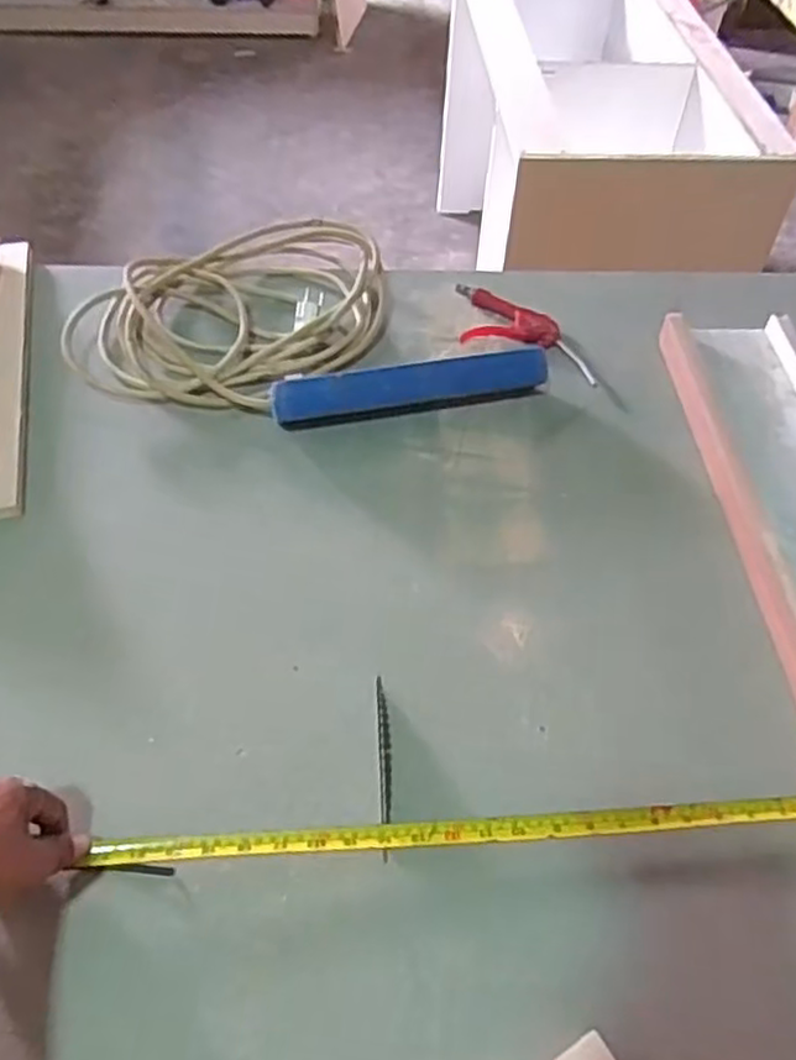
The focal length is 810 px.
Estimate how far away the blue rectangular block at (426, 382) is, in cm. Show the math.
Endpoints: (271, 407), (547, 370)
Actual span ≈ 30.0 cm
Span in the image = √((547 - 271)² + (407 - 370)²) = 278 px
Depth = focal length × actual span / span in the image = 810 × 30.0 / 278 = 87.4 cm
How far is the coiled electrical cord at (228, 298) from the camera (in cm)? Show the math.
Endpoints: (66, 363), (385, 280)
Actual span ≈ 39.0 cm
Span in the image = √((385 - 66)² + (363 - 280)²) = 330 px
Depth = focal length × actual span / span in the image = 810 × 39.0 / 330 = 95.7 cm
